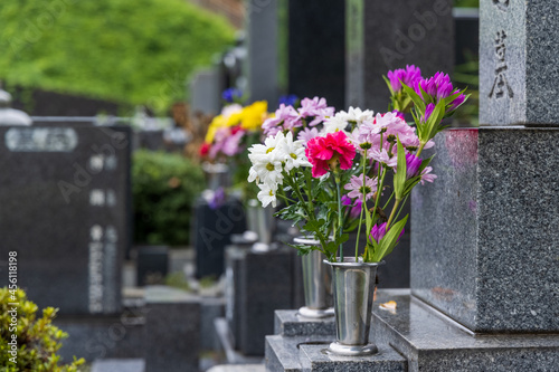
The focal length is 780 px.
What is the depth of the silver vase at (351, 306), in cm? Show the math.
Opposite edges: (351, 256), (351, 356)
Actual size ≈ 34.7 cm
Size in the image = 356 − 256 = 100 px
Depth = focal length × actual size ÷ size in the image = 780 × 34.7 ÷ 100 = 270.7 cm
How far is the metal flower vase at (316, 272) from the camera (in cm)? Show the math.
Opposite edges: (311, 237), (317, 318)
Actual size ≈ 36.0 cm
Size in the image = √((317 − 311)² + (318 − 237)²) = 81 px
Depth = focal length × actual size ÷ size in the image = 780 × 36.0 ÷ 81 = 346.7 cm
